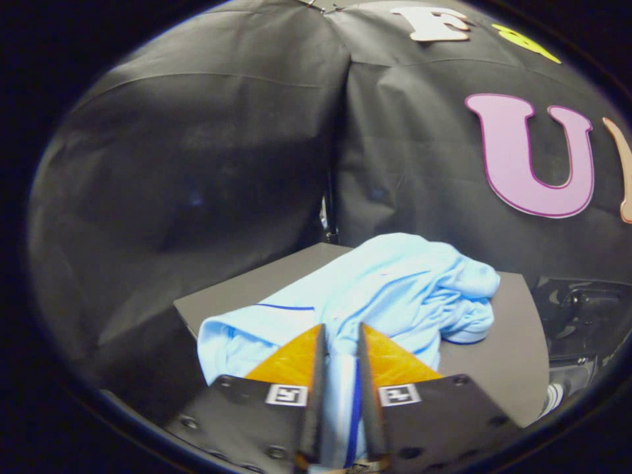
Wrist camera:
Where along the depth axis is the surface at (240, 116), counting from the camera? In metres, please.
0.252 metres
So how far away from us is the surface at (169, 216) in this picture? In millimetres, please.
239 millimetres
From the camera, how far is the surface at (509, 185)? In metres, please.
0.283 metres
